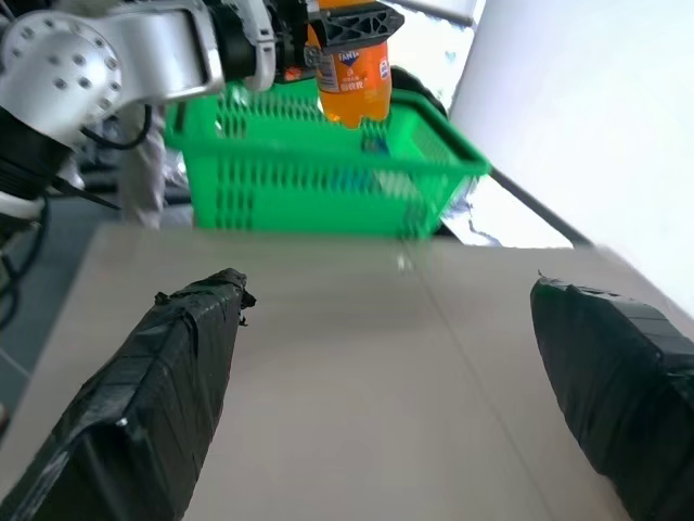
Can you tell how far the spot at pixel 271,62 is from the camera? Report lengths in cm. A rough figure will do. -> 29 centimetres
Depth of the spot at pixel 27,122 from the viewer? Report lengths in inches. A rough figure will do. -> 9 inches
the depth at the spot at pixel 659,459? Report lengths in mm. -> 62 millimetres
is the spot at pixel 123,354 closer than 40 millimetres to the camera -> No
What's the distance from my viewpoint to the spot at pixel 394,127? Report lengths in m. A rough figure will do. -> 0.79 metres
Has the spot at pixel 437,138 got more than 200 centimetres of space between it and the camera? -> No
